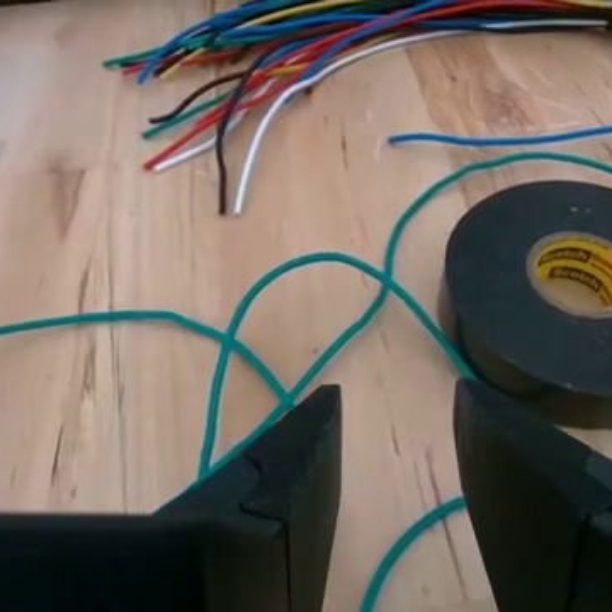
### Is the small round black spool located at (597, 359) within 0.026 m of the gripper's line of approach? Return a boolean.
False

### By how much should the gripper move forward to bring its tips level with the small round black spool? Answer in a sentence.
The axial distance from the jaws to the small round black spool is 0.029 m.

